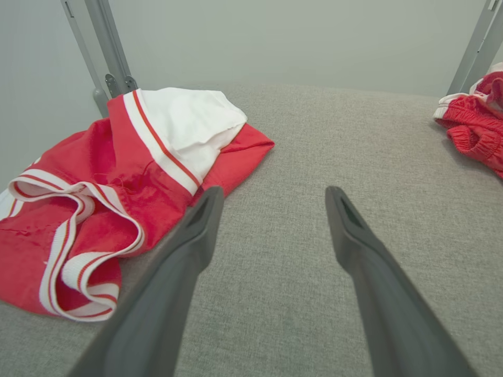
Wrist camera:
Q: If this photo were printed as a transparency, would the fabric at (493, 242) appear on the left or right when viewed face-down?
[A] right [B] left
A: [B]
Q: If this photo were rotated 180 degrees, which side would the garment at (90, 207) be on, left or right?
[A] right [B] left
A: [A]
